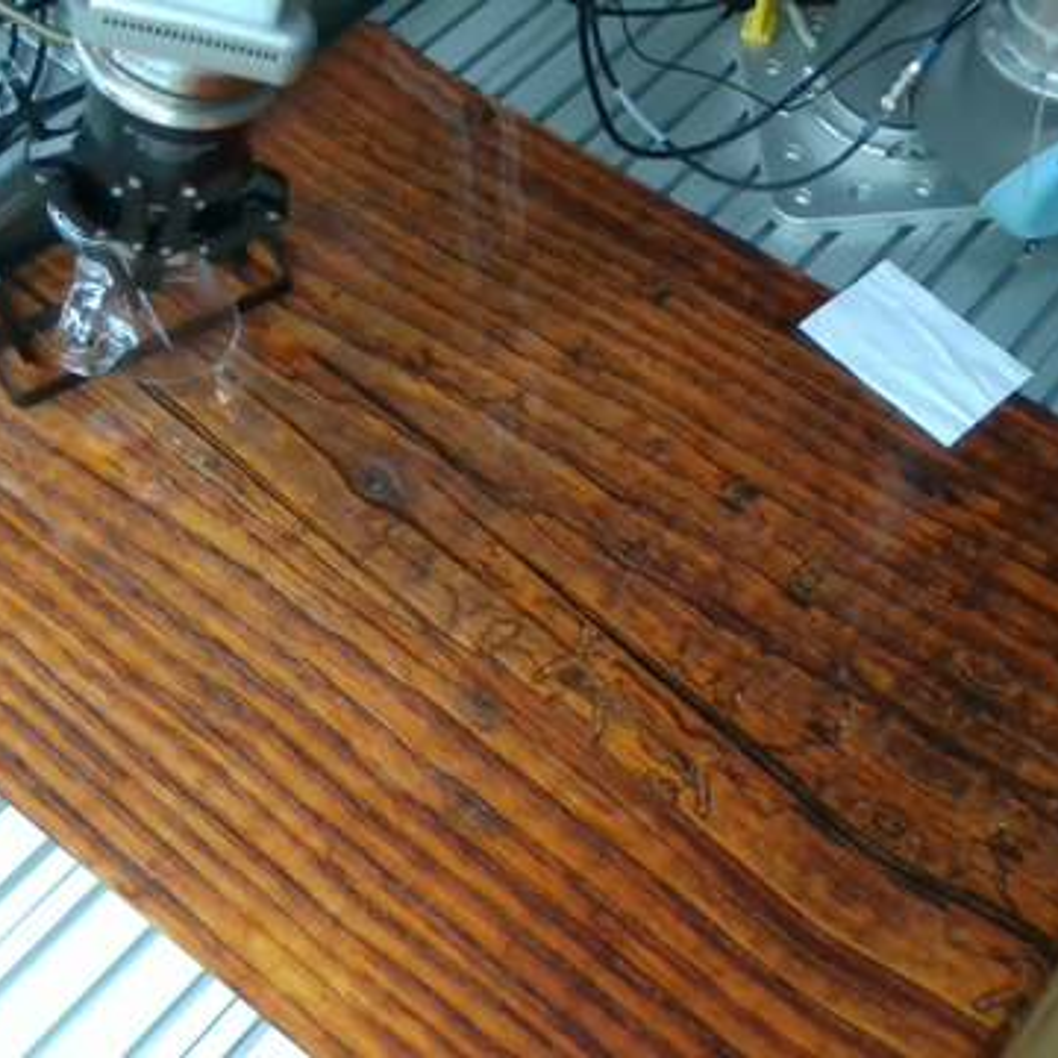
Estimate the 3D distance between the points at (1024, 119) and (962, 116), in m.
0.053
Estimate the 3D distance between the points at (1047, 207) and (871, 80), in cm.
17.3
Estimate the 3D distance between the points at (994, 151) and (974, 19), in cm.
9.1
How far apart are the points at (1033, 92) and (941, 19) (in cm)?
10.7
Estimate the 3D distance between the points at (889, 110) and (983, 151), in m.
0.123
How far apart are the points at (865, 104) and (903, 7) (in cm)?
8.9
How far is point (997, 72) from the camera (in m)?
0.832
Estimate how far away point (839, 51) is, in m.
0.976
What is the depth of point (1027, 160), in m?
0.852
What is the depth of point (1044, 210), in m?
0.872
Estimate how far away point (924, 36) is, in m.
0.899
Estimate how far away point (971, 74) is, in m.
0.862
